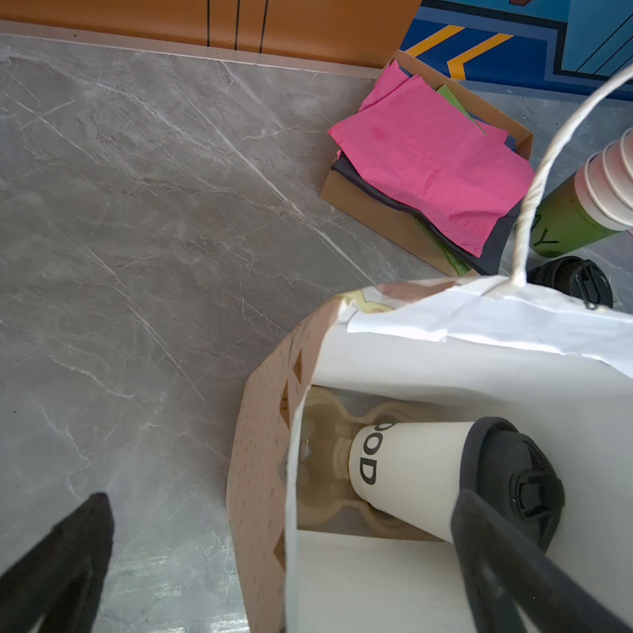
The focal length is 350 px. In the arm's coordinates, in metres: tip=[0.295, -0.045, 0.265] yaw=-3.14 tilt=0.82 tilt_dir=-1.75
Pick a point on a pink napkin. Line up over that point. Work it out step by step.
Pink napkin: at (418, 150)
Spot straight below the gripper: (262, 497)
Offset right in the picture ≈ 0.210 m
Offset up in the picture ≈ 0.329 m
Picture right, in the arm's axes = (cos(yaw), sin(yaw)) = (cos(-3.14), sin(-3.14)) = (-1.000, -0.002)
Picture up, in the arm's axes = (-sin(yaw), cos(yaw)) = (0.002, -1.000)
Move = offset right × picture right + offset up × picture up = 0.210 × (-1.000, -0.002) + 0.329 × (0.002, -1.000) = (-0.209, -0.329) m
Target = tip + move = (0.295, -0.045) + (-0.209, -0.329) = (0.086, -0.374) m
Distance to move = √((-0.209)² + (-0.329)²) = 0.390 m
Already lined up (within 0.02 m)? 0.390 ≥ 0.02, so no
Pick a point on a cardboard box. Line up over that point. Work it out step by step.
Cardboard box: at (397, 225)
Spot straight below the gripper: (262, 497)
Offset right in the picture ≈ 0.179 m
Offset up in the picture ≈ 0.238 m
Picture right, in the arm's axes = (cos(yaw), sin(yaw)) = (cos(-3.14), sin(-3.14)) = (-1.000, -0.002)
Picture up, in the arm's axes = (-sin(yaw), cos(yaw)) = (0.002, -1.000)
Move = offset right × picture right + offset up × picture up = 0.179 × (-1.000, -0.002) + 0.238 × (0.002, -1.000) = (-0.179, -0.238) m
Target = tip + move = (0.295, -0.045) + (-0.179, -0.238) = (0.116, -0.283) m
Distance to move = √((-0.179)² + (-0.238)²) = 0.298 m
Already lined up (within 0.02 m)? 0.298 ≥ 0.02, so no
